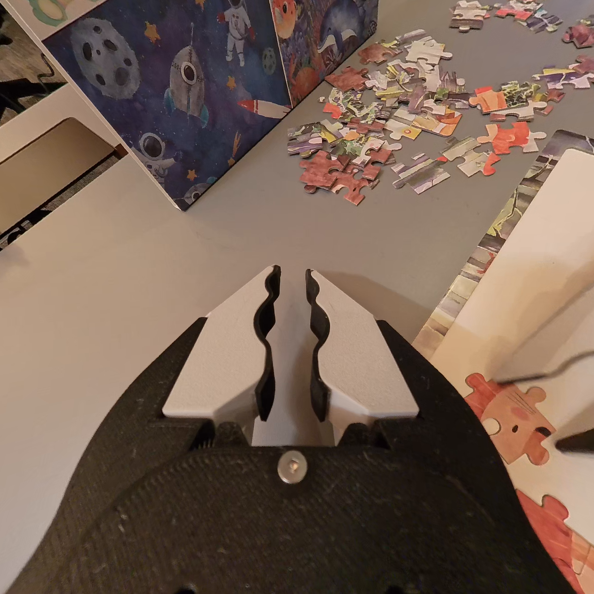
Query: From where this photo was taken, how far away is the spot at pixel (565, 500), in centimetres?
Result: 12.0
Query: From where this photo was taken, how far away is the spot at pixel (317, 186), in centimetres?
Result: 20.4
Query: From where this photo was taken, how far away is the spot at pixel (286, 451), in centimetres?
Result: 5.3
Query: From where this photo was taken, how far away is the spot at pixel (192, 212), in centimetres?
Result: 21.3
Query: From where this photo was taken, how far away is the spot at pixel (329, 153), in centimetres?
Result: 21.5
